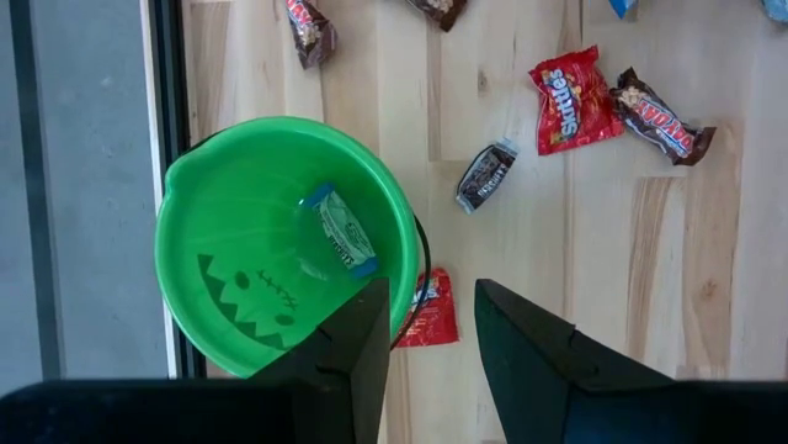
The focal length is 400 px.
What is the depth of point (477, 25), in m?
0.343
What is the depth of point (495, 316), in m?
0.087
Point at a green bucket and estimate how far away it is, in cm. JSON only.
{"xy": [217, 196], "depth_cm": 28.0}
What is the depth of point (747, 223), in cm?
33.4
